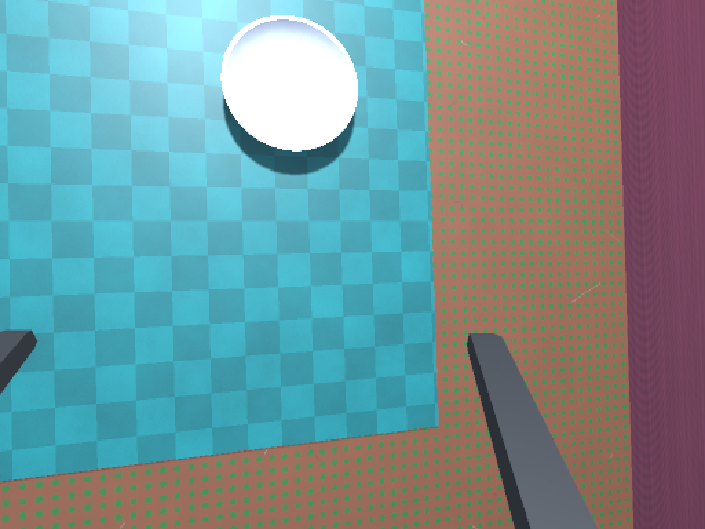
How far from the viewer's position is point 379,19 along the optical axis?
0.348 metres

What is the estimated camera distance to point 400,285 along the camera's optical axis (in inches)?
13.64

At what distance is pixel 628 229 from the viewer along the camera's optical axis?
655 millimetres

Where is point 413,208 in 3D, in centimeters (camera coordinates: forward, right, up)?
(35.1, 4.7, 4.3)

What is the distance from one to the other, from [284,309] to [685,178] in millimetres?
546

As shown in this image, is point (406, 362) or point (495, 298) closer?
point (406, 362)

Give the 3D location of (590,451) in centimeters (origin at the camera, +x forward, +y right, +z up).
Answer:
(38.7, 20.1, -15.8)

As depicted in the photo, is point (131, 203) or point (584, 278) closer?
point (131, 203)

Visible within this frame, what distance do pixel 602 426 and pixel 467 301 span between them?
167mm

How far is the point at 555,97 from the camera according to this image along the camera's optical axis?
389mm

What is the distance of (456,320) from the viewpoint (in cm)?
35.9

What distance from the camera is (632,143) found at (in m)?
0.647

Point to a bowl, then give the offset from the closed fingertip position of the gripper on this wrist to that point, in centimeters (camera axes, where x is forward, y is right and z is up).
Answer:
[289,83], offset (22.1, -2.2, 14.5)

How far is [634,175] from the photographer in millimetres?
646

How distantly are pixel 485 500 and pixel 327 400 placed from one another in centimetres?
15.5

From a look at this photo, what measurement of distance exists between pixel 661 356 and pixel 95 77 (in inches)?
27.50

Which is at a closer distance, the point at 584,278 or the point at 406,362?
the point at 406,362

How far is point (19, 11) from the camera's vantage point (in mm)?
287
